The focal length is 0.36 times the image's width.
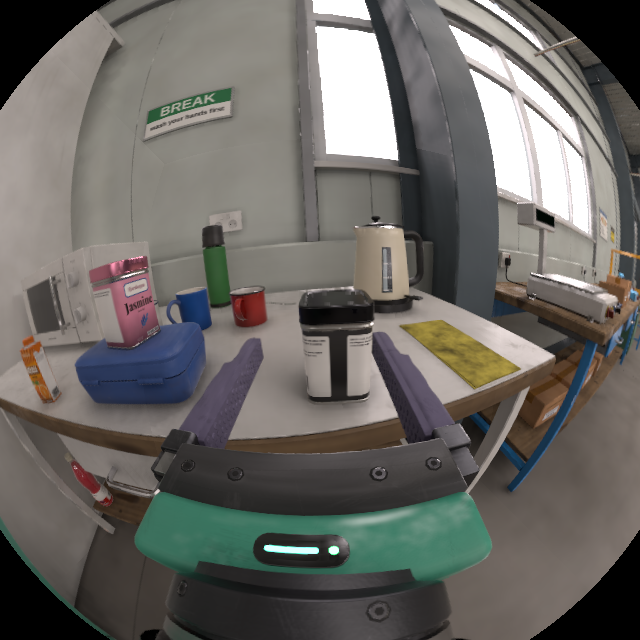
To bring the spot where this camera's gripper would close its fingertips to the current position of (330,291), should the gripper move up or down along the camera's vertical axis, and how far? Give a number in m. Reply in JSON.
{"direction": "up", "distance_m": 0.053}

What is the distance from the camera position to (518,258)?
1.002 m

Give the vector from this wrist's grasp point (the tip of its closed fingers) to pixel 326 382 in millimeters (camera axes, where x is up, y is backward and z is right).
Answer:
(-49, -75, 10)

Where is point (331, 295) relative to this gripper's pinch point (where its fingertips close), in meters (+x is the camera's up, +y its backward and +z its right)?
(0.046, -0.091, 0.015)

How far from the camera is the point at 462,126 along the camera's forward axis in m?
0.481

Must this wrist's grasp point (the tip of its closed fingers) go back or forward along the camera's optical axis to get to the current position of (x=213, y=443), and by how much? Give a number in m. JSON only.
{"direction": "back", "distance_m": 0.090}

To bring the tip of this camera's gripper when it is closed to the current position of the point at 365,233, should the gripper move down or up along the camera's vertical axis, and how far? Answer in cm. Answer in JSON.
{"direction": "up", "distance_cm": 23.1}

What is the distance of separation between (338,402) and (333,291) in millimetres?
132

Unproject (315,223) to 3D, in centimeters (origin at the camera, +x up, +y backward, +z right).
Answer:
(39.5, -88.7, -1.8)

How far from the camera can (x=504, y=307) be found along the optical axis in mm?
967

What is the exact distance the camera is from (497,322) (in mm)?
1115

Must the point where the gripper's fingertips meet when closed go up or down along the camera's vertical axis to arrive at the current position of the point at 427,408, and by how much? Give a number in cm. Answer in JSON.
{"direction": "down", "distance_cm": 1.7}

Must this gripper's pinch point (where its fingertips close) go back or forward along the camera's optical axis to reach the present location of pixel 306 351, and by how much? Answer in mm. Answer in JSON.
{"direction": "forward", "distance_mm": 67}

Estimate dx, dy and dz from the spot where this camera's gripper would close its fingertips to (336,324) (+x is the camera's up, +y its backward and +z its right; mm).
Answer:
(15, -51, 18)

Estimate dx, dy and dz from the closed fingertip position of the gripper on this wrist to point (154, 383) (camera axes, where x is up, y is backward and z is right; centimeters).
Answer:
(-5.7, -5.2, -19.6)

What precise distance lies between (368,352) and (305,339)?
2.60 inches

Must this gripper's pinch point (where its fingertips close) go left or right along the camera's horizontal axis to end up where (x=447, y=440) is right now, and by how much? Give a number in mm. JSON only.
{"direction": "right", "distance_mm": 46}

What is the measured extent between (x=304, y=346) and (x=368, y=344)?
0.214 feet

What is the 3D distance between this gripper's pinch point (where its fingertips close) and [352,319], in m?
0.063

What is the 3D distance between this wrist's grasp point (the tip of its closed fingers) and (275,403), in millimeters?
130
